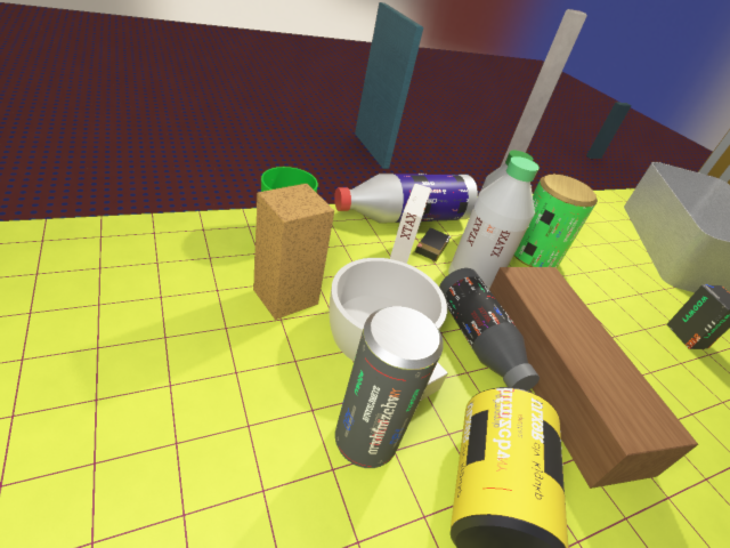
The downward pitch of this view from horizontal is 39°.
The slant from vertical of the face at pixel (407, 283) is 4°.
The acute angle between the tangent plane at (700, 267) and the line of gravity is 0°.
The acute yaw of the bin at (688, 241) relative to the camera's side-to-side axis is 79°.
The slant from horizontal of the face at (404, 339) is 0°.
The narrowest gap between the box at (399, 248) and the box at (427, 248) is 0.5 cm.
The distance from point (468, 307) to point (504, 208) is 11.3 cm.
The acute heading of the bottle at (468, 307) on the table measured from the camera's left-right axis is 72°.
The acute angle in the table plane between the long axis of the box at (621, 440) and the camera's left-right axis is 77°.
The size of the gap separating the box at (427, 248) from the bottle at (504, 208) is 1.8 cm.
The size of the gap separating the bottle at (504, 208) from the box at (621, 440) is 1.4 cm.
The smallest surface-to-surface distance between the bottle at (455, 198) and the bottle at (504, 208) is 6.9 cm.
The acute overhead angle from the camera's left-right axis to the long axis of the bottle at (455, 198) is 19°.
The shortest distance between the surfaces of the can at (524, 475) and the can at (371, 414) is 4.4 cm.
